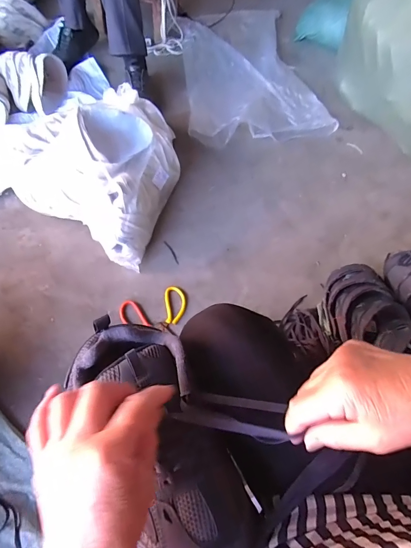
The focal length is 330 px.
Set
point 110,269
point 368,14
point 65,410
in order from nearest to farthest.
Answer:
1. point 65,410
2. point 110,269
3. point 368,14

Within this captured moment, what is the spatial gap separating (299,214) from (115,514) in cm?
96.2

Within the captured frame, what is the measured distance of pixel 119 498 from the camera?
0.206m

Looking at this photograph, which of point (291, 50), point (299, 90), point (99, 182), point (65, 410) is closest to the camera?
point (65, 410)

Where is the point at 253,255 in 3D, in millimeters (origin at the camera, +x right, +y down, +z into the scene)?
(137, -52, 949)

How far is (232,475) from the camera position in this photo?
1.009ft

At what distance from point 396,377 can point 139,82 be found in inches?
49.31

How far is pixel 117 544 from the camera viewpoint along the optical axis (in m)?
0.201

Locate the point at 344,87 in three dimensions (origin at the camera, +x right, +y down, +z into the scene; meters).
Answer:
(0.499, -0.673, 1.198)

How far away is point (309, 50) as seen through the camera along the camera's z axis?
1.496 metres

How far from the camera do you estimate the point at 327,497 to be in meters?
0.316

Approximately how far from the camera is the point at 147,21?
1.399 metres

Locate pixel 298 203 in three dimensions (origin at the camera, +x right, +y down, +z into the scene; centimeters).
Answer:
(29.3, -22.1, 104.6)

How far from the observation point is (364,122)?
128.8 cm

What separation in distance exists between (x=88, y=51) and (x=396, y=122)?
1199 mm

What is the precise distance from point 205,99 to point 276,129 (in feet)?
0.952

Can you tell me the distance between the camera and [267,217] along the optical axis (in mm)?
1016

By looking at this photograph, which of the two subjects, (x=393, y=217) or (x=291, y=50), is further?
(x=291, y=50)

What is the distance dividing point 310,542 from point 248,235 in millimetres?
777

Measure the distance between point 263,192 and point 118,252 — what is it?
50.5cm

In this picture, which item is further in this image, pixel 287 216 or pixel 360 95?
pixel 360 95

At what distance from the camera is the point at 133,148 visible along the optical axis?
846mm

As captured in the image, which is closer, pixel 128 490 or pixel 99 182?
pixel 128 490
